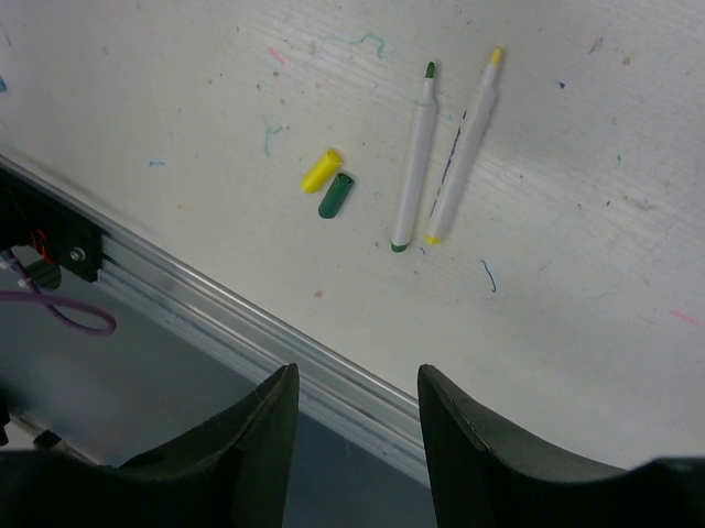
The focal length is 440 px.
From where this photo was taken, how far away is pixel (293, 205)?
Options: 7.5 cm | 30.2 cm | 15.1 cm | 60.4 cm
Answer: 30.2 cm
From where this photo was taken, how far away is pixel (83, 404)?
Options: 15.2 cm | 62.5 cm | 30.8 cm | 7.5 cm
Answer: 62.5 cm
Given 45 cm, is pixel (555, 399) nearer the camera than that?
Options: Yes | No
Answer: Yes
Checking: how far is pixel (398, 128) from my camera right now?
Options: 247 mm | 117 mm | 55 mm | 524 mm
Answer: 247 mm
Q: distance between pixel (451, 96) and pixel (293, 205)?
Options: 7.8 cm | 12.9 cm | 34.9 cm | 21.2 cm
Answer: 12.9 cm
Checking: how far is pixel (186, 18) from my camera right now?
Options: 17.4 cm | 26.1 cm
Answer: 26.1 cm
